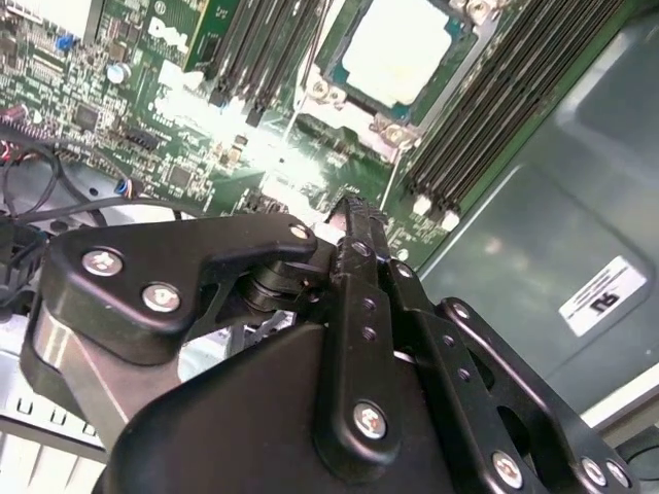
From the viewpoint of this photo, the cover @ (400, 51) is 19.8cm away.
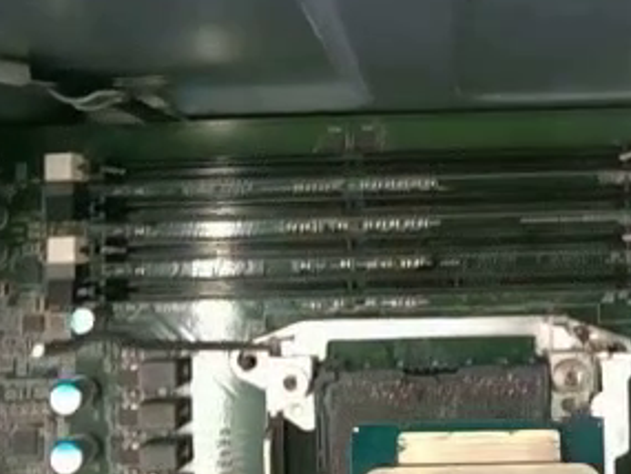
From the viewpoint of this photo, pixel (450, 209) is 22.2cm away.
